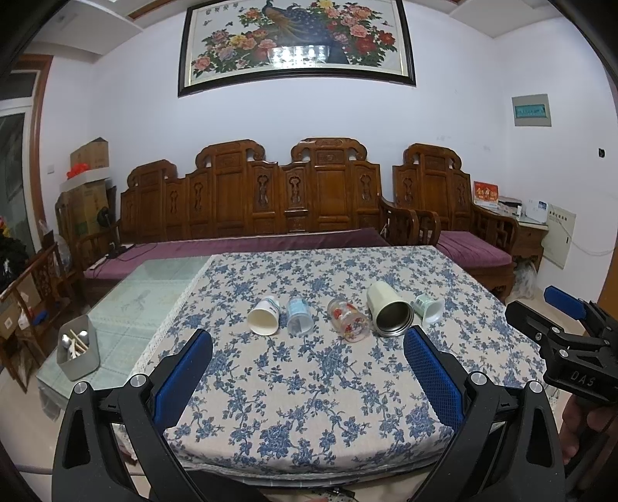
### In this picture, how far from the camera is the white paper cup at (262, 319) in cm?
50 centimetres

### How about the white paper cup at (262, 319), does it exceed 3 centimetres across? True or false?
True

